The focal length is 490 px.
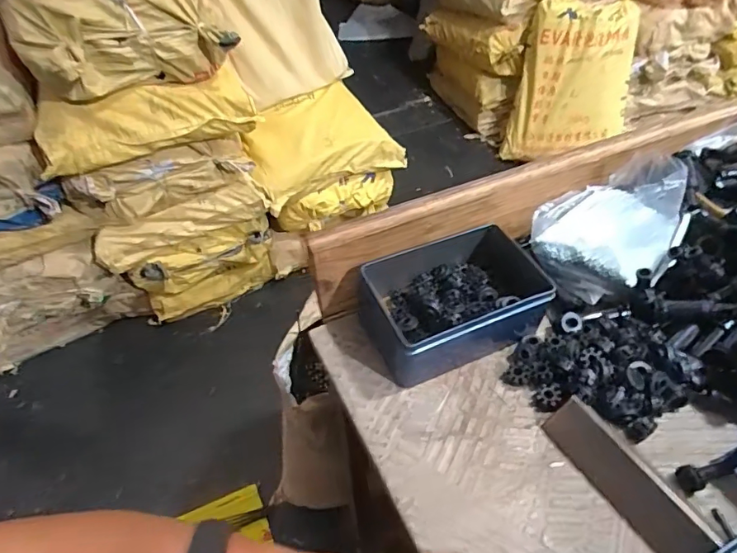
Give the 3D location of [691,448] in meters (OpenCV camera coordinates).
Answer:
(0.252, 0.134, 0.383)

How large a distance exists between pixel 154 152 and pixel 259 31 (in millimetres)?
493

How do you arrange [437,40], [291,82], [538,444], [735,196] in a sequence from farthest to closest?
[437,40] → [291,82] → [735,196] → [538,444]

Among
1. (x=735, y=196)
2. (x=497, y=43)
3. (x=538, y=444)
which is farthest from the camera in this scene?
(x=497, y=43)

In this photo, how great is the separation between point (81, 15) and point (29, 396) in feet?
3.20

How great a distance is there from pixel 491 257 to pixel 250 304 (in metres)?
1.17

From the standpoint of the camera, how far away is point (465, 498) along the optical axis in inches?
14.00

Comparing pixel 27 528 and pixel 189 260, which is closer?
pixel 27 528

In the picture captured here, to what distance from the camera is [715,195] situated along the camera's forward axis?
511mm

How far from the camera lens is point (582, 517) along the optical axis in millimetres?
345

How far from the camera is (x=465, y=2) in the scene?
2062mm

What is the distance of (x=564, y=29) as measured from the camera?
1.80 meters

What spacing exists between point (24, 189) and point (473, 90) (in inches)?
70.75

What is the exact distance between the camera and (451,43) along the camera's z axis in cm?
212.6

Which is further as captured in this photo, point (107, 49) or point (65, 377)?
point (65, 377)

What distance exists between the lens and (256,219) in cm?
137.8

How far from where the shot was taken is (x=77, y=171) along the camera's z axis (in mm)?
1050

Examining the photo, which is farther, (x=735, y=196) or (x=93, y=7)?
(x=93, y=7)

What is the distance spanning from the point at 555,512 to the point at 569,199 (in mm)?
282

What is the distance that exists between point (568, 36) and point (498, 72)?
0.30 metres

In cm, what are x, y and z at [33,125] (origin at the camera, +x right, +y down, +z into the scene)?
(-69.4, -31.2, 101.6)

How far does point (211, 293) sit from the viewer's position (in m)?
1.48

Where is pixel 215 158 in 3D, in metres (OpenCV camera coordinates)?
(-0.381, -0.293, 1.223)
